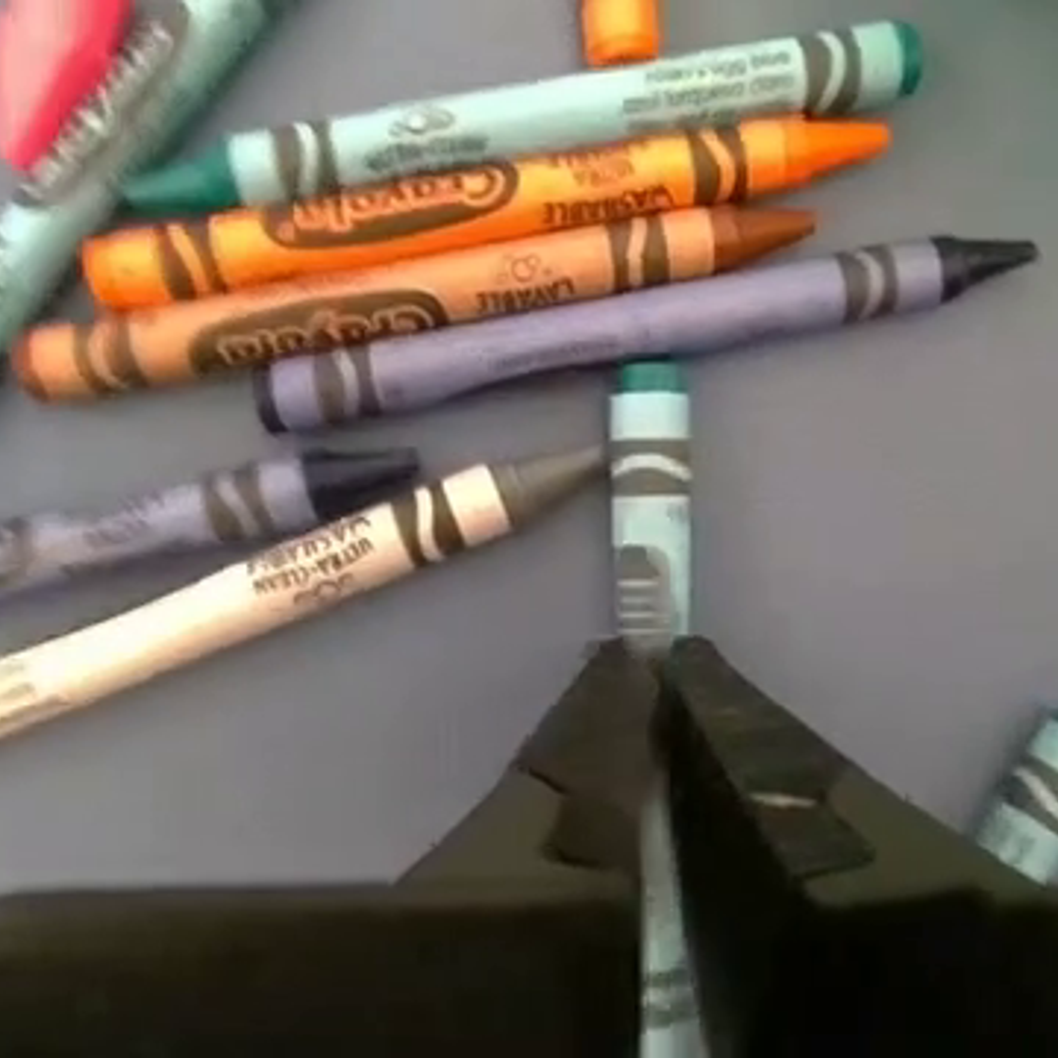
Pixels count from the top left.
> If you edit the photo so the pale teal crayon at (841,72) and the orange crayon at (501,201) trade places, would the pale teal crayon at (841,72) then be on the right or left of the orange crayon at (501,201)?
left
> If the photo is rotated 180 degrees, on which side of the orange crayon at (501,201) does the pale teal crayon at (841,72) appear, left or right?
left
